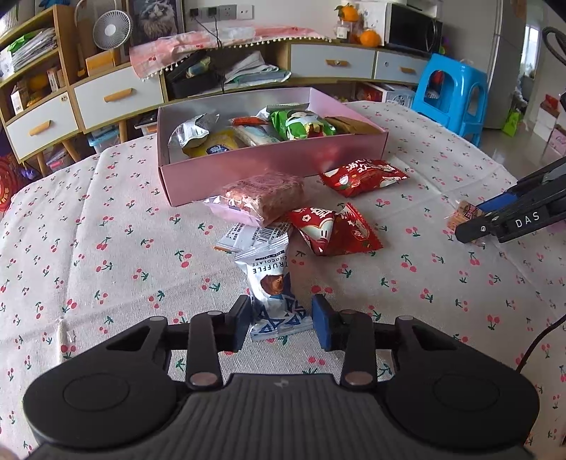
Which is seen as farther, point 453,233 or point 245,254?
point 453,233

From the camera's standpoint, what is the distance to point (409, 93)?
119.5cm

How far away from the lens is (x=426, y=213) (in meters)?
0.236

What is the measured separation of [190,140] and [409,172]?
25.2cm

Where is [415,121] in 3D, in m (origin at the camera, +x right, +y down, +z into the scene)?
(0.247, -0.218, 0.400)

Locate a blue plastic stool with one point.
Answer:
(453, 91)

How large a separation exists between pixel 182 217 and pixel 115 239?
0.068m

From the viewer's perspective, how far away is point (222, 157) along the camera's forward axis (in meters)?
0.216

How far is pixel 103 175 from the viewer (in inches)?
10.96

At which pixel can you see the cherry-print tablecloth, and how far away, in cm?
[106, 283], 17.3 cm

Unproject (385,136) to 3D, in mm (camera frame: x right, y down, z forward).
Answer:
(121, -120, 269)

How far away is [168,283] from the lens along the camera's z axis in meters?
0.176

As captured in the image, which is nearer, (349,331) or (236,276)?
(349,331)

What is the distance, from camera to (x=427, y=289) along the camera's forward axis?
17.5cm

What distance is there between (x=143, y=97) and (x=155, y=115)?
105 millimetres

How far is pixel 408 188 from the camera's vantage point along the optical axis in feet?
0.862

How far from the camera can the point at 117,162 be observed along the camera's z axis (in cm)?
30.0

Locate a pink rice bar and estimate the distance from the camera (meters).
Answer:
(264, 192), 0.184 meters

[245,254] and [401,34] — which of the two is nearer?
[245,254]

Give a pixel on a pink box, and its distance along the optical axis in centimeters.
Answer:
(272, 162), 24.0 centimeters

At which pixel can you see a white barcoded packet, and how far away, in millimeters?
[248, 235], 181 millimeters

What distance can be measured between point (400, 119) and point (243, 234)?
15.42 inches
